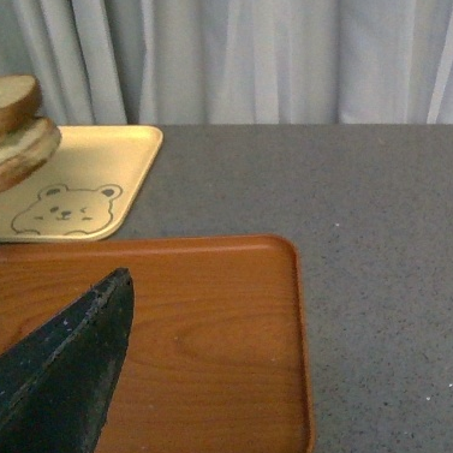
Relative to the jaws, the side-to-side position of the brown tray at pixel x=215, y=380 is 0.064 m left.
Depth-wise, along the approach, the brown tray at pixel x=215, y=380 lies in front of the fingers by 0.150 m.
